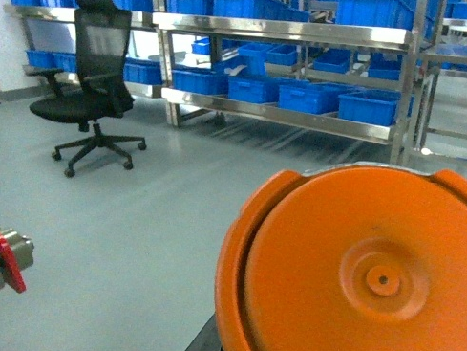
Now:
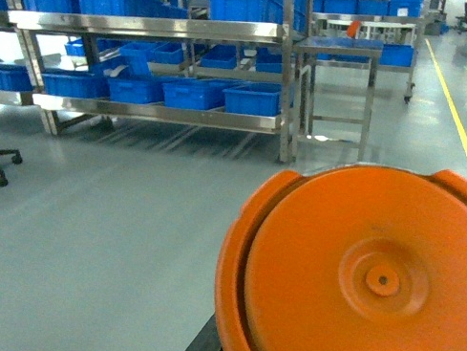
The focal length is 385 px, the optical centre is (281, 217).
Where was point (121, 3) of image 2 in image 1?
[251, 6]
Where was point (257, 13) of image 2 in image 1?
[386, 18]
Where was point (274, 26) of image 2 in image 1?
[403, 32]
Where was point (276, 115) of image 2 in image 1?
[390, 125]
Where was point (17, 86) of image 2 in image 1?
[151, 80]
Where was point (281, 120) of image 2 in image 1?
[395, 131]
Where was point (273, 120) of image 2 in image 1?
[387, 130]
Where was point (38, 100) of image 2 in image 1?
[165, 94]
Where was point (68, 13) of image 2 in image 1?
[201, 15]
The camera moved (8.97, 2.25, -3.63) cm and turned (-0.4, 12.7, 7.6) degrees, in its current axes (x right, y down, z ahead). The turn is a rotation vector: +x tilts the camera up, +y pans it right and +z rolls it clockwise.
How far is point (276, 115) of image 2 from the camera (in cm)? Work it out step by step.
Match in image 1: (390, 125)
Lens distortion: small
With the camera's turn undone = (390, 125) rotated by (0.4, -12.7, -7.6) degrees = (290, 118)
Shift in x = 290 - 276 = 14 px
Pixels from centre = 290 - 281 = 9 px
Depth = (focal length × move right - pixels from centre × move ahead) / shift = (385 × 8.97 - 9 × (-3.63)) / 14 = (3453.45 - (-32.67)) / 14 = 3486.12 / 14 = 249.0 cm
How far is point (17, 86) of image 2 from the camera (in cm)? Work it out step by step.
Match in image 1: (151, 80)
Lens distortion: small
With the camera's turn undone = (151, 80) rotated by (0.4, -12.7, -7.6) degrees = (26, 88)
Shift in x = 26 - 17 = 9 px, too small to triangulate
Estimated depth ≈ 276.6 cm
